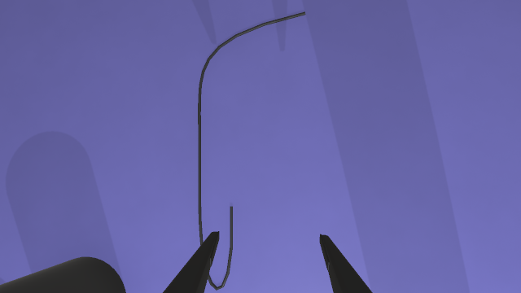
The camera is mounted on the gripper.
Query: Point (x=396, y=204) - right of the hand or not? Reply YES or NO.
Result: YES
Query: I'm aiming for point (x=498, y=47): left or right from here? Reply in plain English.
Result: Relative to my fingers, point (x=498, y=47) is on my right.
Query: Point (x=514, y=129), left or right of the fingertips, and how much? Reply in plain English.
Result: The horizontal offset in the image from the tool tip to point (x=514, y=129) is 0.220 metres right.
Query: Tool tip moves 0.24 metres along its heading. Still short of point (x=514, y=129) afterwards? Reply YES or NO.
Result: NO
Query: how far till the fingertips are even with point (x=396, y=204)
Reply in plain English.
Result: Measured along the approach axis, the fingertips are short of point (x=396, y=204) by 0.108 metres.
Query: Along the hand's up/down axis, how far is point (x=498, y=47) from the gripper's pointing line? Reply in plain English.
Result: In the end effector's frame, point (x=498, y=47)'s up/down displacement from the approach line is 0.108 metres up.
